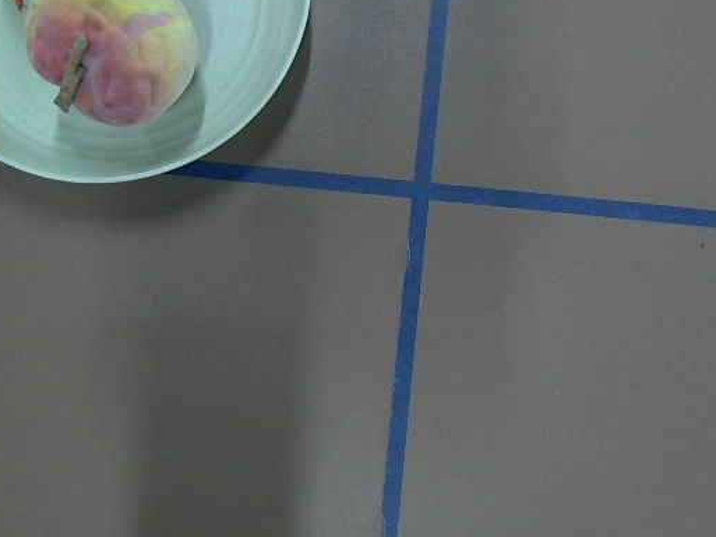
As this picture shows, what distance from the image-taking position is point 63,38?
0.308 metres

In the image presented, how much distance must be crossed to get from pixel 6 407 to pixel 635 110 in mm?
411

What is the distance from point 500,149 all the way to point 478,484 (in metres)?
0.197

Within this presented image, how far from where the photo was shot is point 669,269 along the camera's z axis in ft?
1.257

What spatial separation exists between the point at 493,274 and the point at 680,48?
181mm

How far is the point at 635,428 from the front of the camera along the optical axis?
1.245 ft

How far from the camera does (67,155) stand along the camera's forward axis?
0.366 metres

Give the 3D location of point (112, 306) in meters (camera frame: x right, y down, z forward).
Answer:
(-0.143, 0.022, 0.378)

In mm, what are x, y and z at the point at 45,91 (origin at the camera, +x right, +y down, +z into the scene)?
(-184, -104, 376)

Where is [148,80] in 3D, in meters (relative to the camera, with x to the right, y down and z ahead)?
(-0.104, -0.094, 0.318)

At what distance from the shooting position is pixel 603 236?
38.3 cm

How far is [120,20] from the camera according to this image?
1.006ft

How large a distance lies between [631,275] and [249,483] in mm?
255

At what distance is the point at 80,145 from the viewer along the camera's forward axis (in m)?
0.371

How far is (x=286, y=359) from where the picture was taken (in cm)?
37.8

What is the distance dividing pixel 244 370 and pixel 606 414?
21.3cm

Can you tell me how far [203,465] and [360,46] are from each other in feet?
0.866

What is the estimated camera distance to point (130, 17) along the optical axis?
308 mm
